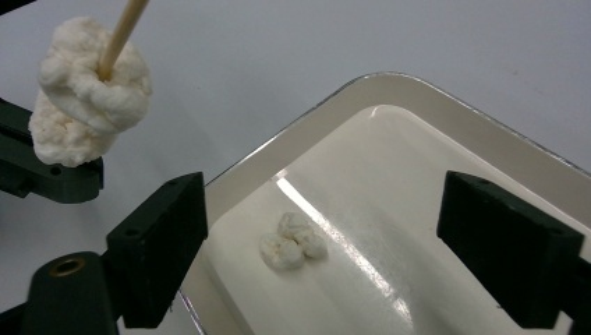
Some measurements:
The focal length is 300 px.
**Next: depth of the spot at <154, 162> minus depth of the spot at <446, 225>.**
9.0 cm.

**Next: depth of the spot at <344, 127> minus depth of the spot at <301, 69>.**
-3.4 cm.

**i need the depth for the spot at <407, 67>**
18.8 cm.

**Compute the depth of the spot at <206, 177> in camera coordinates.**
16.6 cm.

